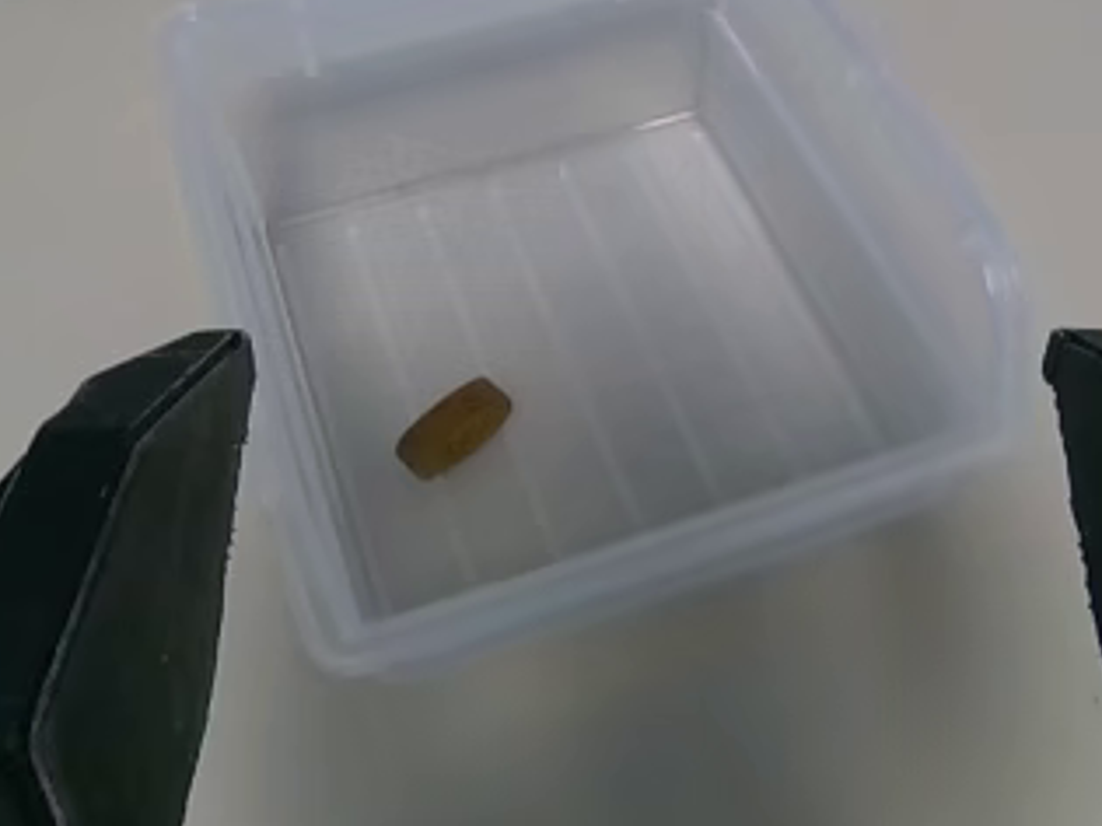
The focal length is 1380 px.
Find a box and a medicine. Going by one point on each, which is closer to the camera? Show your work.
Box: at (596, 250), depth ≈ 24.6 cm
Medicine: at (460, 432), depth ≈ 21.5 cm
Compare the depths: 21.5 < 24.6
Closer: medicine
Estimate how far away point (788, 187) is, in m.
0.24
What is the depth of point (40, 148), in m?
0.26
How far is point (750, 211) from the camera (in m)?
0.25
